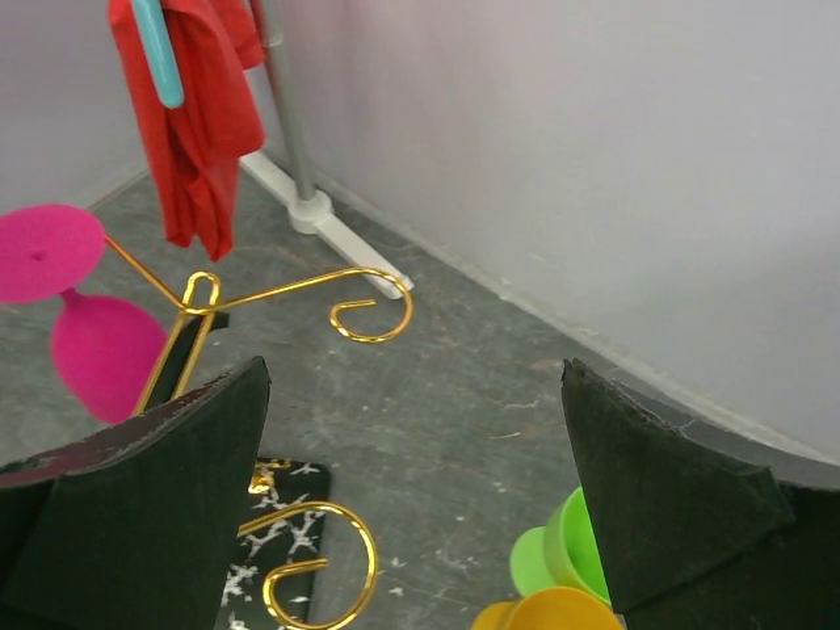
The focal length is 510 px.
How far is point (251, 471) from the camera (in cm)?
13.4
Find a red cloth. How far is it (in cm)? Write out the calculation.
Pixel: (193, 143)
Edge pixels: (142, 136), (255, 106)
Size in the image = sqrt((255 - 142)**2 + (136 - 106)**2) = 117 px
True size ~ 7.7 cm
Distance = focal length * true size / size in the image = 510 * 7.7 / 117 = 33.6 cm
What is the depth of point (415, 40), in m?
0.484
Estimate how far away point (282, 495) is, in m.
0.492
